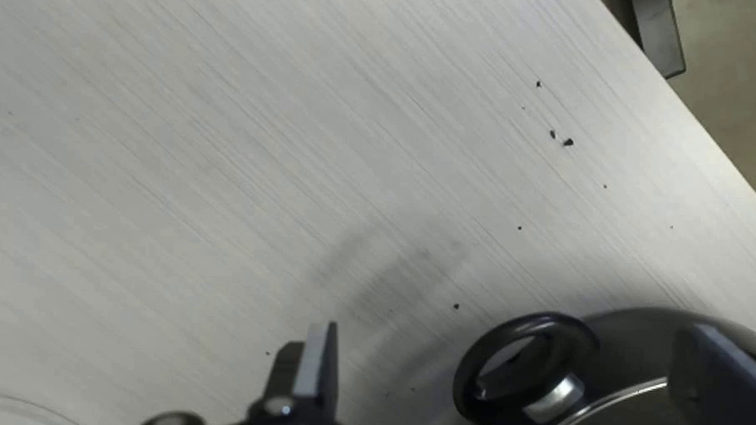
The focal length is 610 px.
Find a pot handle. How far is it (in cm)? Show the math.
Position in the image: (496, 391)
Endpoints: (453, 399), (586, 325)
Size in pixels = sqrt((586 - 453)^2 + (399 - 325)^2) = 152 px
Actual size: about 7.8 cm
Distance from the camera = focal length * actual size / size in pixels = 610 * 7.8 / 152 = 31.3 cm
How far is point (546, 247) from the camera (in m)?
0.401
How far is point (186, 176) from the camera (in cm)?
37.9
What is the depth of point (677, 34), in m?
1.183
